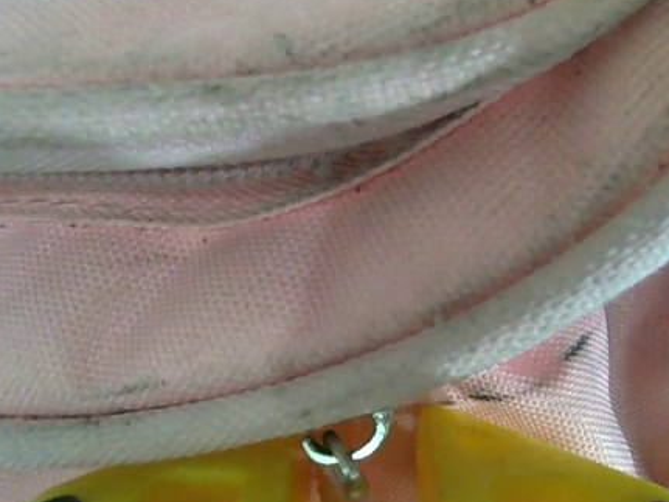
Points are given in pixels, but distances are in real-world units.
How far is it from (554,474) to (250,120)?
52 millimetres

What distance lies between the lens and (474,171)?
0.195 feet

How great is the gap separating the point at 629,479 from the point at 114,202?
0.07m

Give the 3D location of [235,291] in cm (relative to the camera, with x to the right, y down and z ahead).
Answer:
(-1.0, 0.4, 6.5)

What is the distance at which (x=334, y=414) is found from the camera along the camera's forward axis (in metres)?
0.06

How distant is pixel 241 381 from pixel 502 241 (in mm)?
30

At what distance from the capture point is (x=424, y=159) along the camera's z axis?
0.205 ft

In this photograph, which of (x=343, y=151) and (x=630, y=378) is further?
(x=630, y=378)

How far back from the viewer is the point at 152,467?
74 mm

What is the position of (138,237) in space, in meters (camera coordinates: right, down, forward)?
(-0.022, -0.002, 0.070)

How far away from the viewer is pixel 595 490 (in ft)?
0.22

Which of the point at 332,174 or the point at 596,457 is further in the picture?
the point at 596,457

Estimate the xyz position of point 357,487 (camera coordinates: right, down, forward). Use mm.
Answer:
(3, 31, 81)

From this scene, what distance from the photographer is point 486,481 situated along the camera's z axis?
0.07m

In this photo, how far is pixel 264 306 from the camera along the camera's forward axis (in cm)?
6.4

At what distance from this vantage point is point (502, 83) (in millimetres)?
56

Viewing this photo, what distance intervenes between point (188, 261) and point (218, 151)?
13 millimetres

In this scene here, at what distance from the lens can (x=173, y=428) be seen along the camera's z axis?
0.06 m

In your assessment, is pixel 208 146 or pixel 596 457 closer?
pixel 208 146

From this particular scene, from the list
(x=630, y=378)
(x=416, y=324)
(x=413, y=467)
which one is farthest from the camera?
(x=630, y=378)

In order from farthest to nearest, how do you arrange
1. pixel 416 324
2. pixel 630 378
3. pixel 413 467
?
pixel 630 378 → pixel 413 467 → pixel 416 324

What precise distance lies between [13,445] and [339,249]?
40mm

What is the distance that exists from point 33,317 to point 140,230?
1.5 cm
